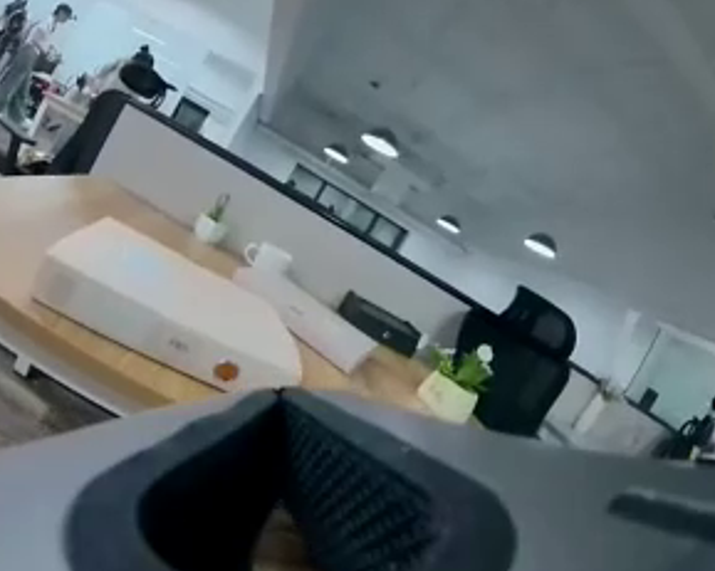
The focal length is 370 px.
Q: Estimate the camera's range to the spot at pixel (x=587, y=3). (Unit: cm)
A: Close to 232.8 cm.
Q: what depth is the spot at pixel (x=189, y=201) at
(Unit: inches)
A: That's 39.2 in.
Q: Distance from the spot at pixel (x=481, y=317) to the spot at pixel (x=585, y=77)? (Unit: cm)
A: The distance is about 334.0 cm.
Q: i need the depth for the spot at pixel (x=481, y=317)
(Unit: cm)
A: Looks like 129.9 cm.
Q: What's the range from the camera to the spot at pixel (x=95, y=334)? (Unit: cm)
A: Its depth is about 33.4 cm.
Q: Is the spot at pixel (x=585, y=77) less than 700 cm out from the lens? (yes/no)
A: yes
